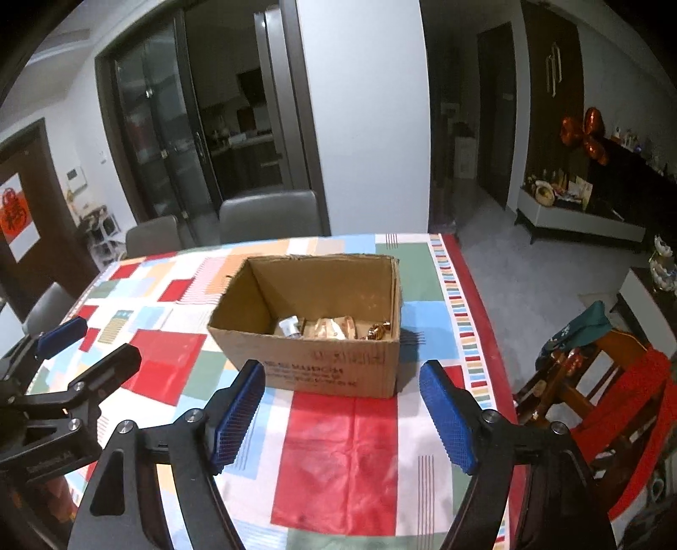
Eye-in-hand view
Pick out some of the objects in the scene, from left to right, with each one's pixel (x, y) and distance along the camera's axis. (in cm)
1. gray chair: [160, 235], 82.3 cm
2. red cloth: [169, 358], 44.5 cm
3. brown cardboard box: [265, 290], 43.5 cm
4. gray chair: [290, 214], 76.1 cm
5. red cloth: [337, 474], 27.8 cm
6. brown snack package: [343, 328], 41.9 cm

